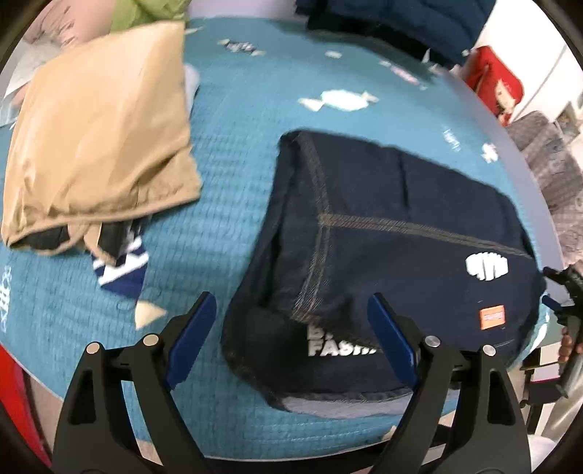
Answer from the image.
Q: What's the camera's distance to the teal bed cover located at (233, 109)? Measure in cm. Digits only.
A: 31.3
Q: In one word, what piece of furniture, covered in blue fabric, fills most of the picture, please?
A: Bed
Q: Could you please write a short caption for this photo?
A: Dark and tan folded garments lie on a blue bed cover, with a black gripper reaching in from below.
Q: Is the point at (235, 419) nearer the camera than the point at (231, 68), or is it the reverse?
A: point at (235, 419)
Q: Can you tell how much farther the camera is from the point at (305, 44) than from the point at (193, 138)? Measure in cm. Digits only.
A: 25.5
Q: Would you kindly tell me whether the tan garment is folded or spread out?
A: The tan garment is folded.
